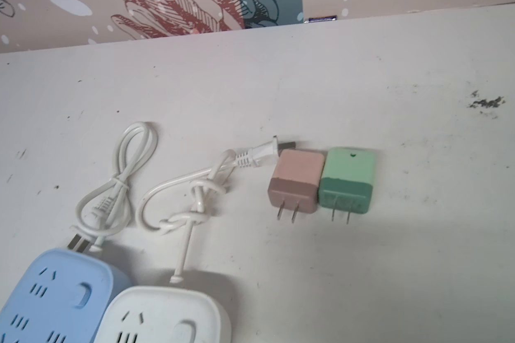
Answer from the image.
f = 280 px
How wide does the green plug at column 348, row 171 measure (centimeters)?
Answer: about 4.0 cm
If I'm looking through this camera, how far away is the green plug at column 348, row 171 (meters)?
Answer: about 0.226 m
